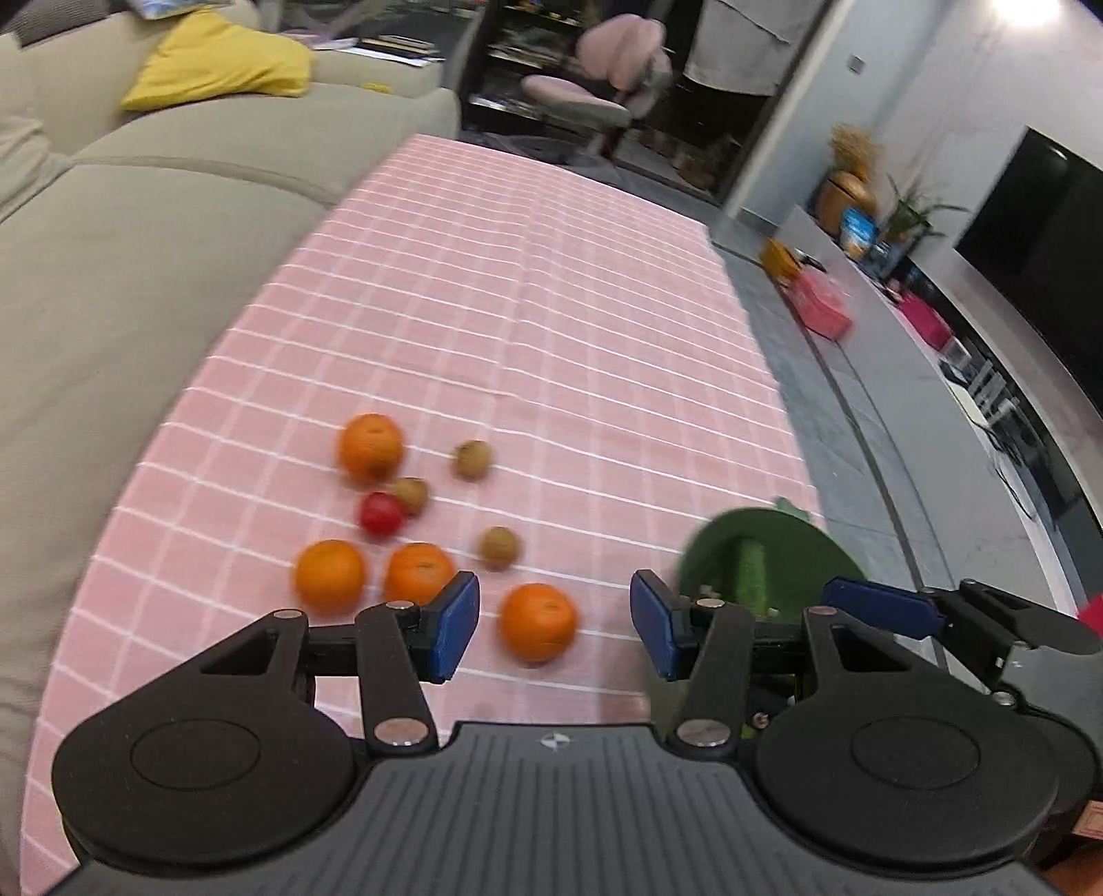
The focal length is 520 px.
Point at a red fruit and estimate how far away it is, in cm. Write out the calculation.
Pixel: (380, 517)
Endpoints: (364, 498), (397, 531)
Size in pixels = sqrt((397 - 364)**2 + (531 - 498)**2) = 47 px
Actual size ~ 2.9 cm
Distance from the camera = focal length * actual size / size in pixels = 520 * 2.9 / 47 = 32.1 cm
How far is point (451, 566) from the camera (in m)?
0.280
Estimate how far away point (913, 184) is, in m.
1.672
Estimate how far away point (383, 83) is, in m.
1.030
